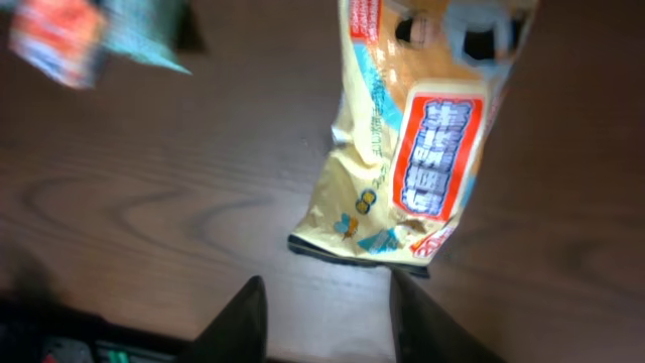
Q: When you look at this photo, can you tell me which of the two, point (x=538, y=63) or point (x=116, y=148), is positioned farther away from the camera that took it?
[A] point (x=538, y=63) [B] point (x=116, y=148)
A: [B] point (x=116, y=148)
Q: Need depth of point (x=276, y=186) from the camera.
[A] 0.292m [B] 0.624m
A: [A] 0.292m
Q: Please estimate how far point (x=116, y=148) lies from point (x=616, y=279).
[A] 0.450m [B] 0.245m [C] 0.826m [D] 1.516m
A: [A] 0.450m
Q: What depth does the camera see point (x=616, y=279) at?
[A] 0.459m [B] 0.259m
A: [B] 0.259m
